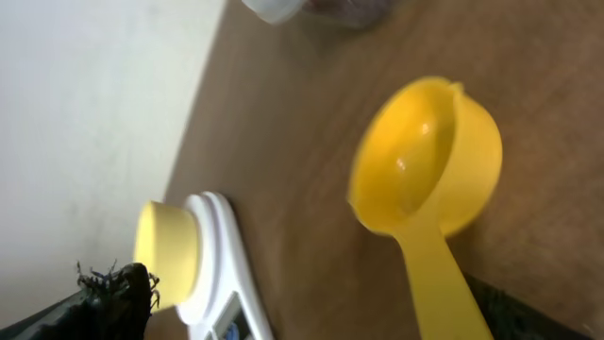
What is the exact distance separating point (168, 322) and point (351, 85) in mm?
533

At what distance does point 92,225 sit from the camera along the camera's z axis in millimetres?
702

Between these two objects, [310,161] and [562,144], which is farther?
[310,161]

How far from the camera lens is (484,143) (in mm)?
117

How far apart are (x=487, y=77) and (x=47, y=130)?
2.162 feet

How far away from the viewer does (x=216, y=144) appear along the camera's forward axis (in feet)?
1.440

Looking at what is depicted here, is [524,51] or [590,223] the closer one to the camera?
[590,223]

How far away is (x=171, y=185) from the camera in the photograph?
659 mm

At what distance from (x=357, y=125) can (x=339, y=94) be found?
32 millimetres

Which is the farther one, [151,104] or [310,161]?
[151,104]

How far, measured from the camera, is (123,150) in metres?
0.606

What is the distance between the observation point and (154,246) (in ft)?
0.907

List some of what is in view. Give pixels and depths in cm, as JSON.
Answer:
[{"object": "scale", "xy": [222, 274], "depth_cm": 29.3}, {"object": "empty yellow scoop", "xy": [426, 170], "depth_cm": 14.7}]

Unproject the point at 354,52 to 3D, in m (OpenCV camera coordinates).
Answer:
(0.038, -0.080, 0.210)

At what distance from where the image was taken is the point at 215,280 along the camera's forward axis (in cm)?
29.6

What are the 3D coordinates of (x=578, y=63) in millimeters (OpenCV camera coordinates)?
(98, -37, 107)

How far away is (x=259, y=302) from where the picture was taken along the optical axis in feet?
0.856

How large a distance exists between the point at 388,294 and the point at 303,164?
11.7 cm
